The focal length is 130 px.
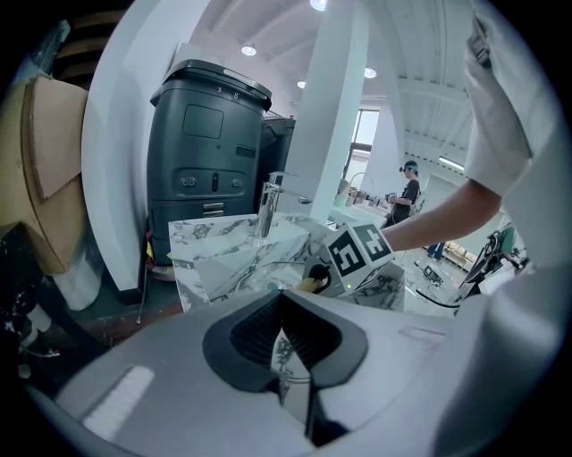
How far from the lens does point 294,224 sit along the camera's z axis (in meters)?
0.522

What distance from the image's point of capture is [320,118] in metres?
0.508

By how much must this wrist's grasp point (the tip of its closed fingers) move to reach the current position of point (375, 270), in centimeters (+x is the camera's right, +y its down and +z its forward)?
(11.1, 0.3, 3.8)

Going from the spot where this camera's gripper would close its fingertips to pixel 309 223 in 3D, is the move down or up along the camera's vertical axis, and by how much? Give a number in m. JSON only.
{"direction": "up", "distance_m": 0.063}

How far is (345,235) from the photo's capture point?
17.2 centimetres

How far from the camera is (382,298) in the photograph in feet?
1.051

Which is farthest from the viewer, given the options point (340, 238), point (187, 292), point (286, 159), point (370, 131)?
point (370, 131)

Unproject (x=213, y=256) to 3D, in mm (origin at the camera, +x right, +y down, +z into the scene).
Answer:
(-141, 62, 253)

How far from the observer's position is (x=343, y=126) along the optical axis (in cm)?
50.8

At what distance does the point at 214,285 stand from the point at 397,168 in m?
5.826

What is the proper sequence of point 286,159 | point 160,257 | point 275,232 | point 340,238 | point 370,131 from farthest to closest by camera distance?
1. point 370,131
2. point 286,159
3. point 160,257
4. point 275,232
5. point 340,238

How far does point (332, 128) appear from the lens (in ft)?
1.569

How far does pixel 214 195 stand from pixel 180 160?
0.209 metres

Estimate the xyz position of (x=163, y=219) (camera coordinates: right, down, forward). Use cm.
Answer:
(-51.4, -3.1, 46.7)

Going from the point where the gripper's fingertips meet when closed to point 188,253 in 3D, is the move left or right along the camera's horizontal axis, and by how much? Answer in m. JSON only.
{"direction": "left", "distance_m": 0.158}

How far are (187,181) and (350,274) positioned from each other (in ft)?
2.049

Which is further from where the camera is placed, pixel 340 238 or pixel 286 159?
pixel 286 159

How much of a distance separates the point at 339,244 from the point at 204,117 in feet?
2.091

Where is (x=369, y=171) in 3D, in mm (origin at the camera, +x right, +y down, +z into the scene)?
(3365, -2120, 4502)

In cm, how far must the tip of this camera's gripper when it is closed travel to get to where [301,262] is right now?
42.6

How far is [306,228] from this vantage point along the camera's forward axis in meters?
0.506

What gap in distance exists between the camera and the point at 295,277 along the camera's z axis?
43.8cm

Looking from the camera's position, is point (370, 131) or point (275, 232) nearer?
point (275, 232)

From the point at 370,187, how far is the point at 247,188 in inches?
214.08

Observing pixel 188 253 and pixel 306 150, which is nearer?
pixel 188 253

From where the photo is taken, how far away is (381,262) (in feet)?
0.473

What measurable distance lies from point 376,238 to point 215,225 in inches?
12.92
